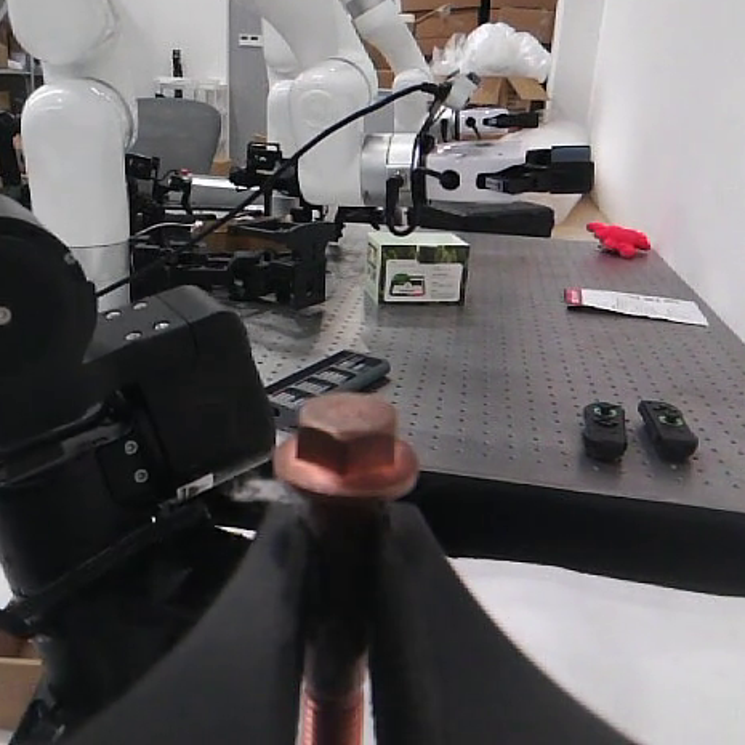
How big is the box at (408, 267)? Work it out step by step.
True span ≈ 15.6 cm
Opposite edges: (367, 267), (467, 267)
Apparent span = 467 − 367 = 100 px
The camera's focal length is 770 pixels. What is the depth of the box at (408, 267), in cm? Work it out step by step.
Depth = focal length × true span ÷ apparent span = 770 × 15.6 ÷ 100 = 120.1 cm
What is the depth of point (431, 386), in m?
0.901
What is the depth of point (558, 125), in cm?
291.5
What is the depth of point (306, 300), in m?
1.151
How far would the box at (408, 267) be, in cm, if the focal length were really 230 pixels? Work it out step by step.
Depth = focal length × true span ÷ apparent span = 230 × 15.6 ÷ 100 = 35.9 cm
